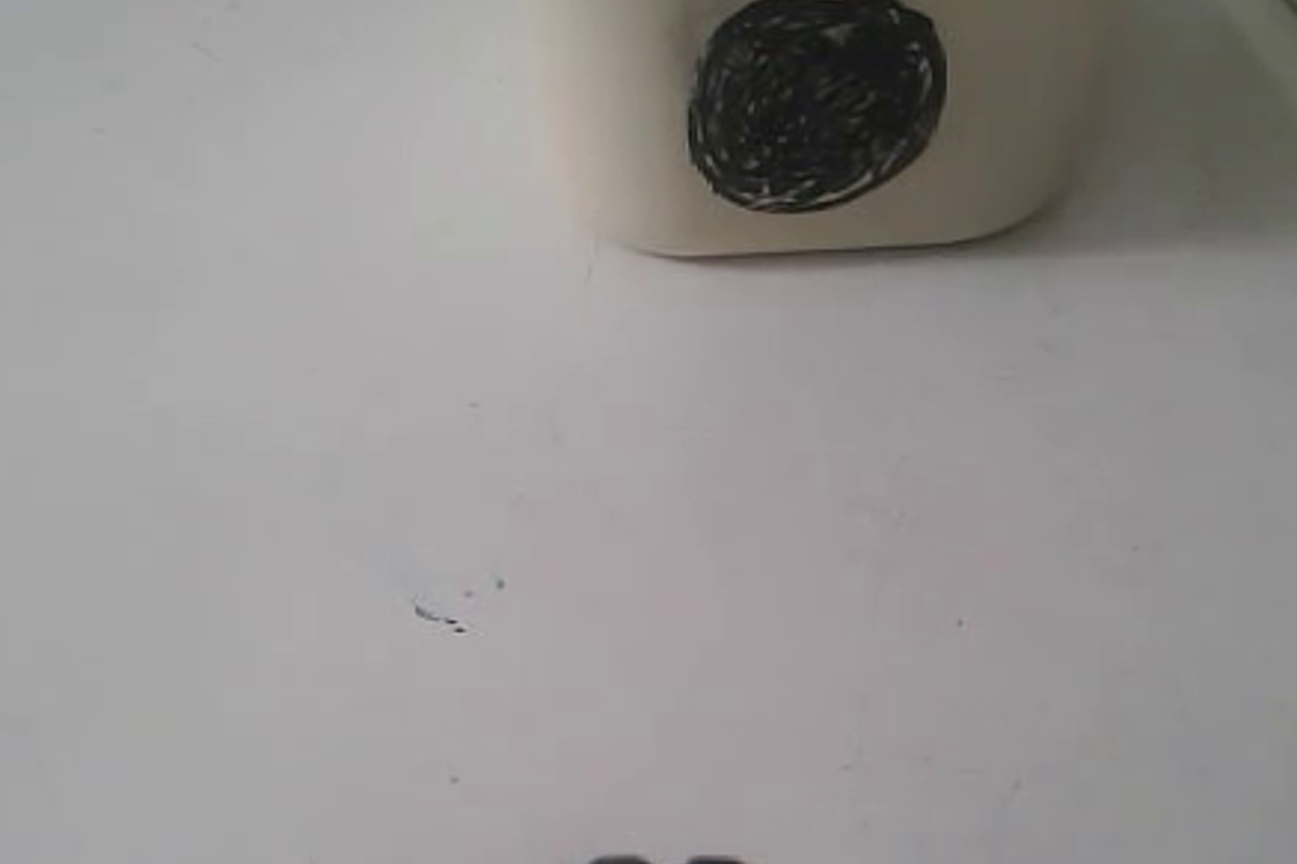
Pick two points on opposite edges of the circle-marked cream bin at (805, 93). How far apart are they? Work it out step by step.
Actual size: about 15.1 cm
Edge pixels: (547, 92), (1093, 92)
Size in the image = 1093 - 547 = 546 px
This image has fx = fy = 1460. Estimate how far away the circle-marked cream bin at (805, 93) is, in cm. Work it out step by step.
Depth = focal length * actual size / size in the image = 1460 * 15.1 / 546 = 40.4 cm
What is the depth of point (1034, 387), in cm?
37.9
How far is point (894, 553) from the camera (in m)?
0.33
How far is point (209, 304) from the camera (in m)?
0.42
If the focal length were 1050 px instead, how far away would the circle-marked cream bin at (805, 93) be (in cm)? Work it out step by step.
Depth = focal length * actual size / size in the image = 1050 * 15.1 / 546 = 29.0 cm
